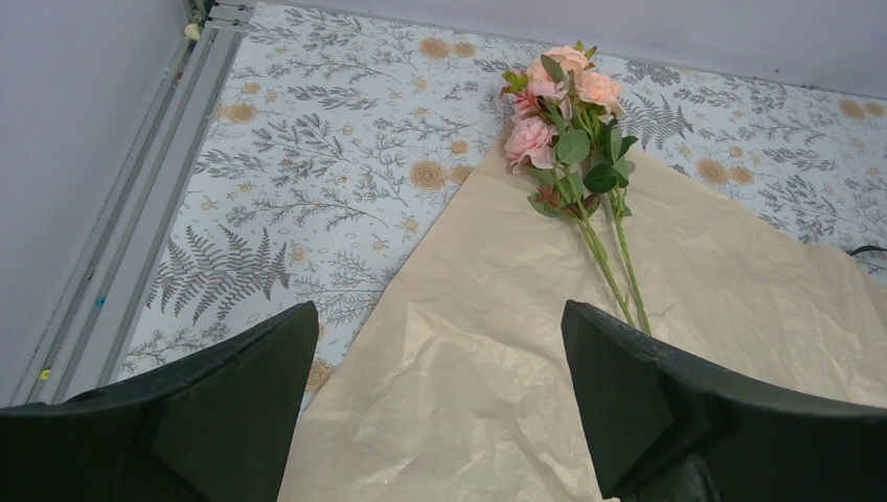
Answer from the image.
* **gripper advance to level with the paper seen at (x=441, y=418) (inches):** 2.3
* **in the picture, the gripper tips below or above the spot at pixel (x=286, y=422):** above
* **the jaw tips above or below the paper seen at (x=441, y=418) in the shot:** above
